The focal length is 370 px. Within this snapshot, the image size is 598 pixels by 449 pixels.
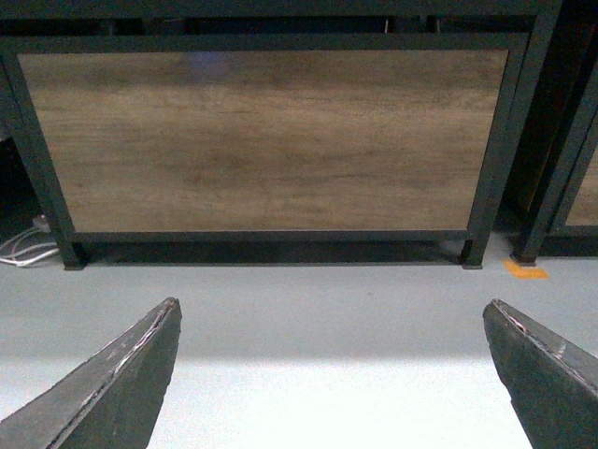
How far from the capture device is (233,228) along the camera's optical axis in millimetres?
902

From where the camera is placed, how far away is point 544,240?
1051 millimetres

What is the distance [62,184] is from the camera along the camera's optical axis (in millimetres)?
842

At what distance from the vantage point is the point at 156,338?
3.30 inches

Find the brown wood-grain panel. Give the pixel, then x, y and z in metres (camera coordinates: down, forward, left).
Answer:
(262, 141), at (-0.184, 0.787, 0.079)

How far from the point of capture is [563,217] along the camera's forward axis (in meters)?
0.925

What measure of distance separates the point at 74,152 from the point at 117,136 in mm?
110

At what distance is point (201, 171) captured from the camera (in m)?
0.822

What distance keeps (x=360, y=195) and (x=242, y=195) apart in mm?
270

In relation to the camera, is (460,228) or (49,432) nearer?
(49,432)

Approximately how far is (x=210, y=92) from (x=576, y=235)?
3.165 ft

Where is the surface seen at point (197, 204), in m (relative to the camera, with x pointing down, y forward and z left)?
(-0.057, 0.867, 0.237)

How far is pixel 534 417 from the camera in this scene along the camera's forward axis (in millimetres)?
82

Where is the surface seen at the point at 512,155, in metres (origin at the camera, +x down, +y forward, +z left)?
(-0.159, 0.801, -0.463)

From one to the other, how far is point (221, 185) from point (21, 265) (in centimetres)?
63.6

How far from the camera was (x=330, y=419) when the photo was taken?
62.1cm

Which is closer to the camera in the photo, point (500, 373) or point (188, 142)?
point (500, 373)

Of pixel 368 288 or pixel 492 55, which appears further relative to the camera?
pixel 368 288
